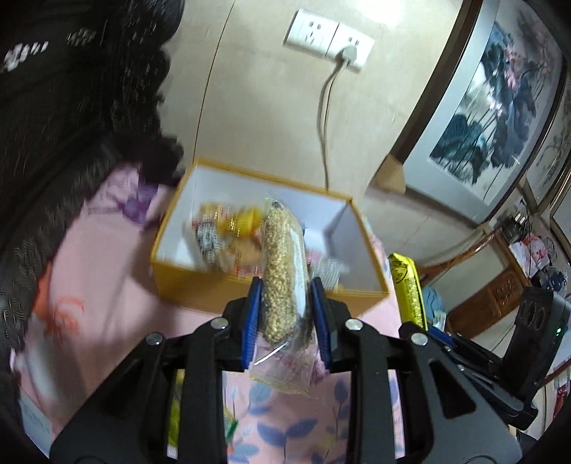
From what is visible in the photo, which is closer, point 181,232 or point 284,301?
point 284,301

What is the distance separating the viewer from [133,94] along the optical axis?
295 millimetres

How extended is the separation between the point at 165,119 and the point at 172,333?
45.8 centimetres

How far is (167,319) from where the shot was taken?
26.9cm

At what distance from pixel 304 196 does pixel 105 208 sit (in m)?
0.43

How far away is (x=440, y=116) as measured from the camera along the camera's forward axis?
39.7 cm

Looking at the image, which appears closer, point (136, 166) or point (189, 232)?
point (189, 232)

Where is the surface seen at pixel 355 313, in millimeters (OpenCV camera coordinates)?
(117, 145, 334)

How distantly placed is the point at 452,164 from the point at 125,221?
0.86m

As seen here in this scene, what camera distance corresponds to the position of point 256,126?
46.3cm

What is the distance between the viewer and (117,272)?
0.28 metres

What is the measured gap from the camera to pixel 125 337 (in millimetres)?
219

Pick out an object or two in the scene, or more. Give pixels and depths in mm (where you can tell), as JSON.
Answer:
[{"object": "box", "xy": [200, 286], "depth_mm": 241}, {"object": "clear grain bag", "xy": [284, 271]}]

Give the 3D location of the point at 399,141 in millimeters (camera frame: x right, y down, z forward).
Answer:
(292, -221, 480)

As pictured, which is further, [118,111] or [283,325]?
[118,111]

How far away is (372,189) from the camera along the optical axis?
1.987ft

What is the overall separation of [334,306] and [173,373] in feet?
0.25

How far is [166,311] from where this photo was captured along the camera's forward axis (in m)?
0.28
